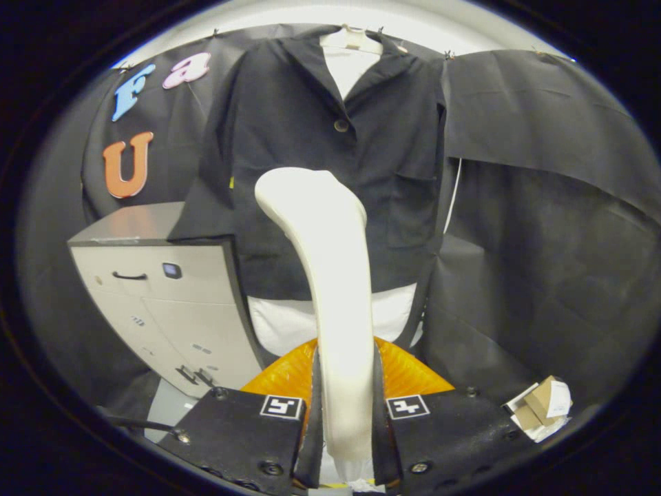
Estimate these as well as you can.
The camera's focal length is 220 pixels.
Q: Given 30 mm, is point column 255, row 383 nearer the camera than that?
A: No
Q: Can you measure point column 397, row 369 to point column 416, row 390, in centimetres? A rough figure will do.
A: 2 cm
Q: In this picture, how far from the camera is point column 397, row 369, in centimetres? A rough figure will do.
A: 9 cm
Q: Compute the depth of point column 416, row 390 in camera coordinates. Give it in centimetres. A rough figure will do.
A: 7 cm
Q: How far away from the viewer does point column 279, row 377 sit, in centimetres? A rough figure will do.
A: 9 cm
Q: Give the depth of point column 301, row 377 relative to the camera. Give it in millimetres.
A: 87 mm
